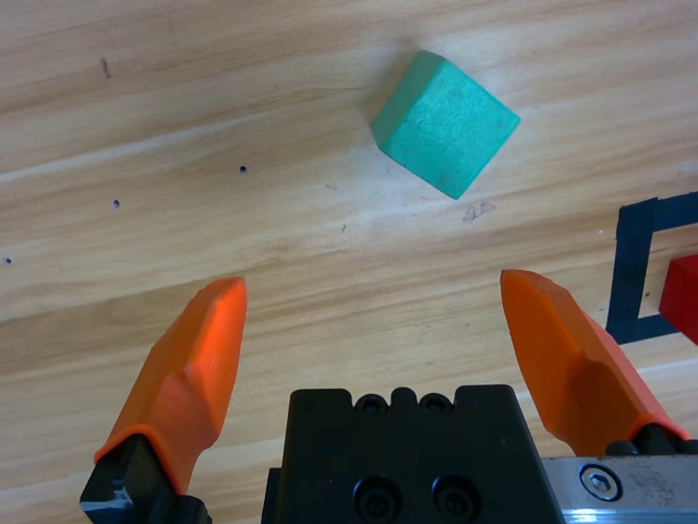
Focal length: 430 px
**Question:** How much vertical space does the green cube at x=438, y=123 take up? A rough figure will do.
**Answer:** It stands 41 mm high.

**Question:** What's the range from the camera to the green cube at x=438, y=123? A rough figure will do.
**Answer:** Somewhere near 162 mm.

